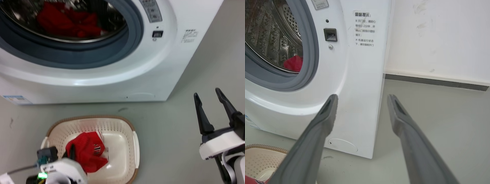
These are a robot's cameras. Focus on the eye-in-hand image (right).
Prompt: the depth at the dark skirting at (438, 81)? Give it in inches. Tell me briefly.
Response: Around 33.8 inches.

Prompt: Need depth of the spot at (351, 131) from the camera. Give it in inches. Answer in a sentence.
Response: That's 15.1 inches.

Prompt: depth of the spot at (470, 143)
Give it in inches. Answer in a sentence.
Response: The depth is 22.8 inches.

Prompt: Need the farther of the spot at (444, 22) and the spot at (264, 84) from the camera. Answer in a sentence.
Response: The spot at (444, 22) is the farther one.

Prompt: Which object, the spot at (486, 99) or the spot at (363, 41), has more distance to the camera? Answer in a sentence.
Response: The spot at (486, 99), it's more distant.

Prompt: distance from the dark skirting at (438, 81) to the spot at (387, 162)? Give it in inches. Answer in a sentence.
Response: That's roughly 24.8 inches.

